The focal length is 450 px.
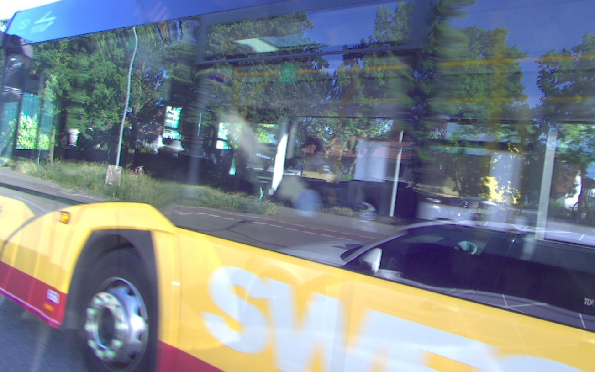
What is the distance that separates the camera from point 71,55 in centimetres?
366

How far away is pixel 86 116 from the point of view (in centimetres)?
359

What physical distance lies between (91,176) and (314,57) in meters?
2.39

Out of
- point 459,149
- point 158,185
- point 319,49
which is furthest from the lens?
point 459,149

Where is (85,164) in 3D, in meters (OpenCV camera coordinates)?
(-1.65, -0.16, 3.75)

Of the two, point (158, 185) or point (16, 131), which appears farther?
point (16, 131)

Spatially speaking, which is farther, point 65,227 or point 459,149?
point 459,149

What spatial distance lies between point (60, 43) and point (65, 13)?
0.94ft

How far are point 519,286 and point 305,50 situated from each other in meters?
2.85

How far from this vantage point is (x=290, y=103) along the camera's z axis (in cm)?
509

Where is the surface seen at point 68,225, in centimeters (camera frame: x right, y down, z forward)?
(-162, 27, 342)

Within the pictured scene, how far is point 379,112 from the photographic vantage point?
181 inches

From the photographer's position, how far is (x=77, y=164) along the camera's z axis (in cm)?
371

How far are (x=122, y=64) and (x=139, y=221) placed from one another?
59.5 inches

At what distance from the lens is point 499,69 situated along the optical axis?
2.34m

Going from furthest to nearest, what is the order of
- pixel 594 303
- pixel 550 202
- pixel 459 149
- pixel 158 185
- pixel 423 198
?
pixel 459 149 → pixel 550 202 → pixel 594 303 → pixel 158 185 → pixel 423 198

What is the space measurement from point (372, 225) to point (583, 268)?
1.90m

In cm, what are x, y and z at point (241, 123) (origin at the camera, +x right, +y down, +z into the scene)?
(-58, -65, 491)

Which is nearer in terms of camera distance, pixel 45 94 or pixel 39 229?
pixel 39 229

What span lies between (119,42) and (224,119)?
2.96 metres

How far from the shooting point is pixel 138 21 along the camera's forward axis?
10.1 ft

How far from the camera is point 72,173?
3649 millimetres

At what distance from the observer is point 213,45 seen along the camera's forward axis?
261cm
